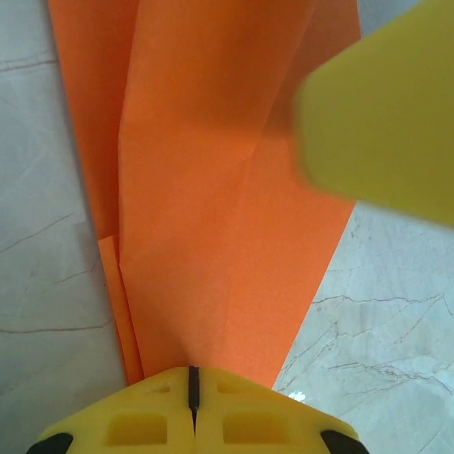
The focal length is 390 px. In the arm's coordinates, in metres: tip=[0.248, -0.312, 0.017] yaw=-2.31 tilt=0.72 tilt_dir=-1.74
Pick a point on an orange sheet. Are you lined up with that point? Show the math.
Orange sheet: at (218, 242)
Going straight down, the gripper lands at: (186, 385)
Offset right in the picture ≈ 0.008 m
Offset up in the picture ≈ 0.034 m
Picture right, in the arm's axes = (cos(yaw), sin(yaw)) = (cos(-2.31), sin(-2.31)) = (-0.674, -0.739)
Picture up, in the arm's axes = (-sin(yaw), cos(yaw)) = (0.739, -0.674)
Move = offset right × picture right + offset up × picture up = 0.008 × (-0.674, -0.739) + 0.034 × (0.739, -0.674) = (0.020, -0.029) m
New position = tip + move = (0.248, -0.312) + (0.020, -0.029) = (0.268, -0.341) m
Length of the move = √(0.020² + (-0.029)²) = 0.035 m
Lined up (within 0.02 m)? 0.035 ≥ 0.02, so no
